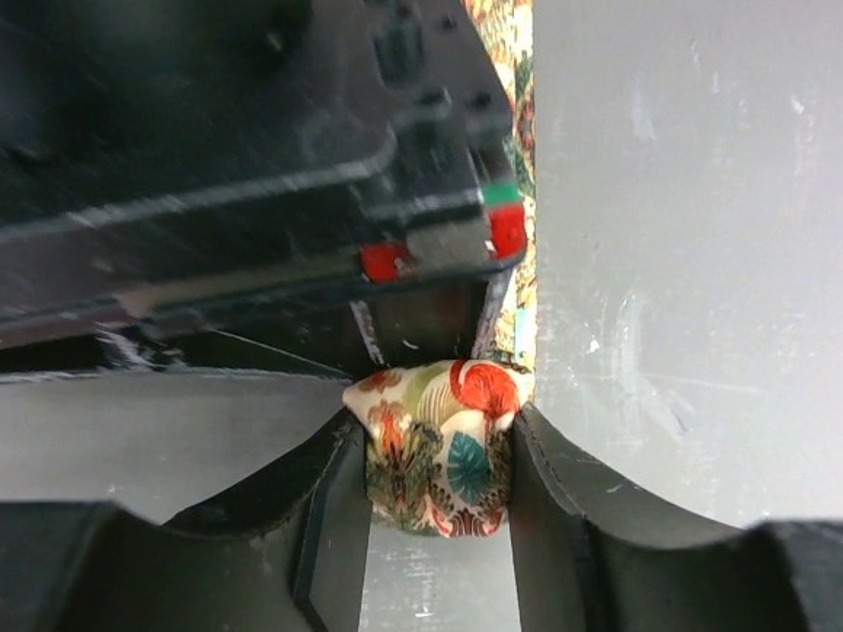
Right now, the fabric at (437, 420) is 30 millimetres from the gripper tips.
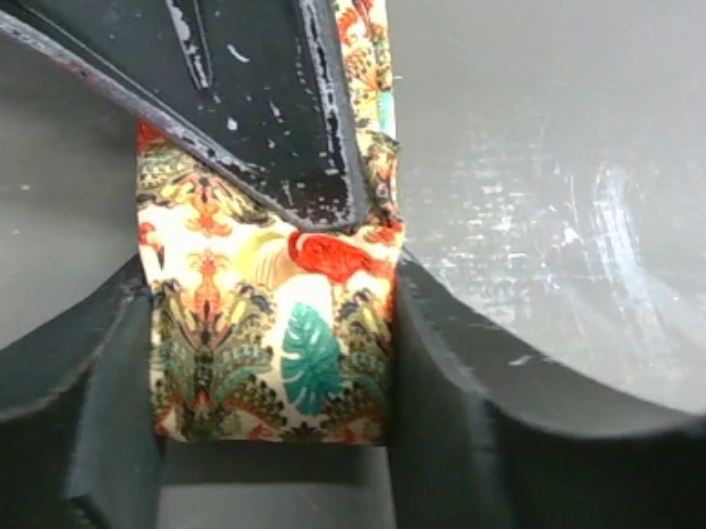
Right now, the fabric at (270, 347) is 32 millimetres from the gripper tips.
